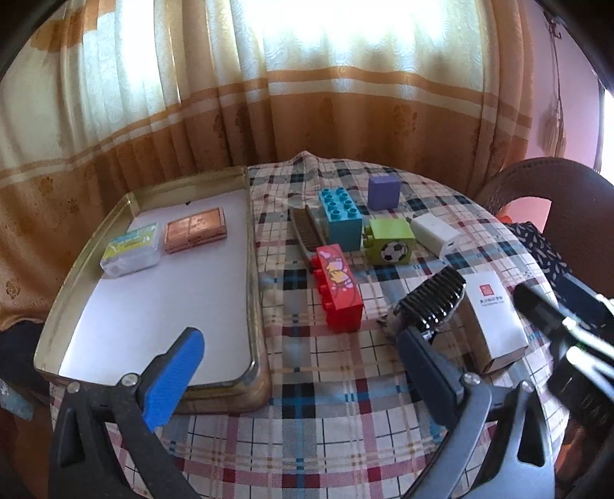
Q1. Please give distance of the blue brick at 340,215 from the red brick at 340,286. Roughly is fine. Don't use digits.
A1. Seventy-five millimetres.

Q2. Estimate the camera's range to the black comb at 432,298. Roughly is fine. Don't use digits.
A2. One hundred twenty-six millimetres.

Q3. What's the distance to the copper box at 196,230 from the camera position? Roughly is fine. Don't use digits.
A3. Two hundred thirty-two millimetres.

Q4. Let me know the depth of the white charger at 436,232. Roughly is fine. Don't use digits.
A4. Two hundred five millimetres.

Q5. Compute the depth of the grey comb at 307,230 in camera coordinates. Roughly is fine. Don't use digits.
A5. Two hundred thirty-five millimetres.

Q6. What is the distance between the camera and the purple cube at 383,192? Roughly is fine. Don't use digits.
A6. Two hundred sixty-three millimetres.

